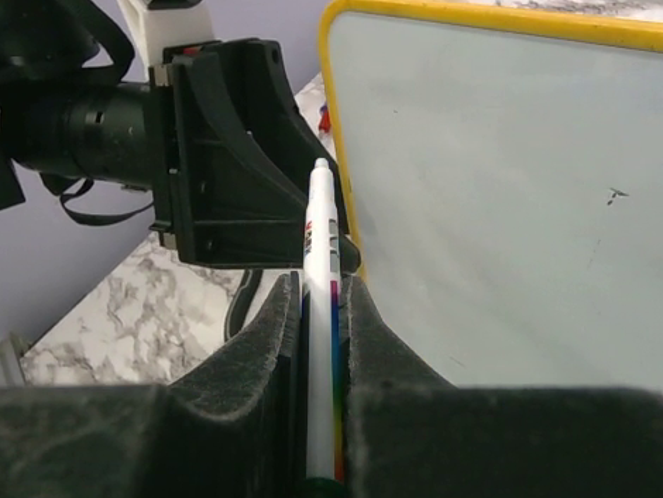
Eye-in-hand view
<question>Compute the depth of the white marker at [320, 247] in camera coordinates. A rough figure will do.</question>
<answer>~158 millimeters</answer>
<question>Tell me how far into the scene the point at [435, 164] sits, measured from the camera. A rough figure will do.</question>
<answer>~218 millimeters</answer>
<question>Work out how far the point at [261, 280] is from the camera's viewpoint. A rough figure will do.</question>
<answer>~537 millimeters</answer>
<question>Let me know the depth of the point at [55, 280]. A rough figure will do.</question>
<answer>~673 millimeters</answer>
<question>What depth would a depth sensor at the camera report for the point at [233, 271]? A rough figure will do.</question>
<answer>~563 millimeters</answer>
<question>If I'm looking through this camera, how far away is the point at [71, 380]? A rough figure will do.</question>
<answer>~583 millimeters</answer>
